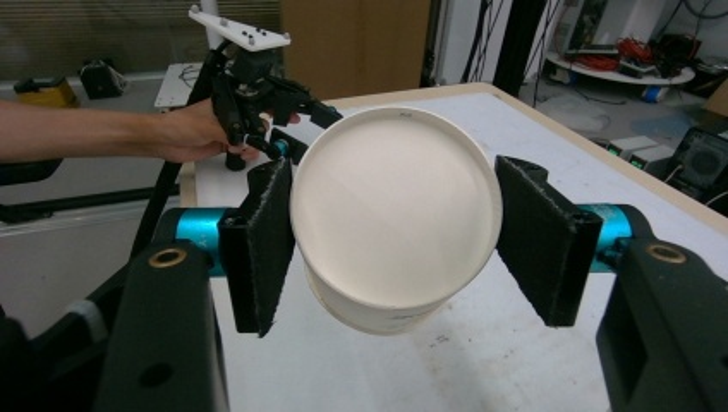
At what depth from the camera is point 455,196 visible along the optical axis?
10.1cm

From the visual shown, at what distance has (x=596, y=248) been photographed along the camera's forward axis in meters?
0.080

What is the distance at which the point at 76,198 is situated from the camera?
145.3 centimetres

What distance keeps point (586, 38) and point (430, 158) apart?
136.26 inches

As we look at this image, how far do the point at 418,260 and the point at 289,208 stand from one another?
0.036 metres

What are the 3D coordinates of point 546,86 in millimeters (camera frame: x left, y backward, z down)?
(-1309, -2651, -849)

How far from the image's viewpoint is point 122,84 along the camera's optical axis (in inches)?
98.18

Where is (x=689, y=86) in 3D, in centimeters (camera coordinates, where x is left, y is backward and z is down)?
(-236.2, -268.8, -86.2)

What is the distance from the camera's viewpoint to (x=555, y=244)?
79mm

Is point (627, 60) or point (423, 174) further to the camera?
point (627, 60)

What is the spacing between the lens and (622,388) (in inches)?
2.68

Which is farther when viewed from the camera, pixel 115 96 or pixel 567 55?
pixel 567 55

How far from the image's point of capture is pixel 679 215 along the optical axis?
40.4cm

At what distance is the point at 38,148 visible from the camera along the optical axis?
364mm

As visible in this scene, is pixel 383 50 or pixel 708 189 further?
pixel 383 50

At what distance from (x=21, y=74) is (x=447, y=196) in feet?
9.897

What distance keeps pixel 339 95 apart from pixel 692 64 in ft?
8.486

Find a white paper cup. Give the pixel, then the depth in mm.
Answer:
(395, 206), 101 mm
